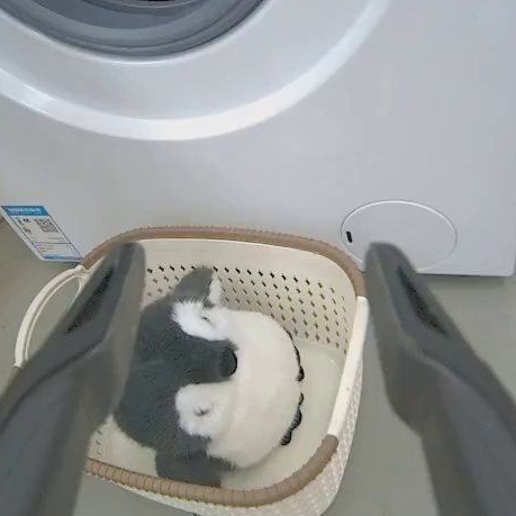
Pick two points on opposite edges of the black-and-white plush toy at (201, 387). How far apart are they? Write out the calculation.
Actual span ≈ 15.4 cm
Endpoints: (139, 442), (276, 323)
Span in the image = √((276 - 139)² + (442 - 323)²) = 181 px
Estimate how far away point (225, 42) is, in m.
0.462
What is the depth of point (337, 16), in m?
0.418
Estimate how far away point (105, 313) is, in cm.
9.2
